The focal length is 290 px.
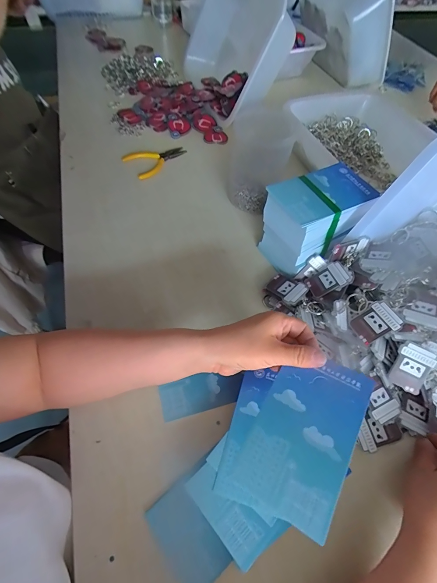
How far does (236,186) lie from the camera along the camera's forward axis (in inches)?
19.40

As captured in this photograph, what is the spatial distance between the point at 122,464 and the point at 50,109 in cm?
76.3

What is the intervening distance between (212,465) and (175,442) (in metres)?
0.06

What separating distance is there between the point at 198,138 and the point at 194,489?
2.042ft

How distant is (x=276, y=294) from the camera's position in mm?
410

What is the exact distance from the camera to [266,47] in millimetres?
525

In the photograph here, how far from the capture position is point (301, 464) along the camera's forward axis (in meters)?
0.23

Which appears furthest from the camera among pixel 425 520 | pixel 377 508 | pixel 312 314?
pixel 312 314

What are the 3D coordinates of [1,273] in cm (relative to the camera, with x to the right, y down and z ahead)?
(-52.2, -4.3, 69.5)

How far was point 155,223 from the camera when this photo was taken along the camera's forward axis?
1.409ft

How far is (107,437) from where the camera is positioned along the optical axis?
0.31 metres

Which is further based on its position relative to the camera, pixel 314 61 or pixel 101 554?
pixel 314 61

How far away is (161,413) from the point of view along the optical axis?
0.33 meters

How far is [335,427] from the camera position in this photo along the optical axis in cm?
24.8

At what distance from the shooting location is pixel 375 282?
0.37 metres

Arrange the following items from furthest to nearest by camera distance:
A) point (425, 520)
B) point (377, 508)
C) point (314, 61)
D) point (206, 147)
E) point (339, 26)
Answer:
point (314, 61), point (339, 26), point (206, 147), point (377, 508), point (425, 520)

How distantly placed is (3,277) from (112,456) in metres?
0.60

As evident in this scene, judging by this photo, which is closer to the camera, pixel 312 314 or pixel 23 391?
pixel 23 391

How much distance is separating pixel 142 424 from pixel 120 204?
371 mm

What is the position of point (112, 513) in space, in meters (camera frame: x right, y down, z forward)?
(-0.103, 0.215, 0.280)

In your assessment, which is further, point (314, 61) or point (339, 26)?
point (314, 61)

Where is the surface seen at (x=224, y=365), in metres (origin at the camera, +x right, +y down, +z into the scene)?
(0.006, 0.071, 0.279)

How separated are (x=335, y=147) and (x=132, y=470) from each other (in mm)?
661
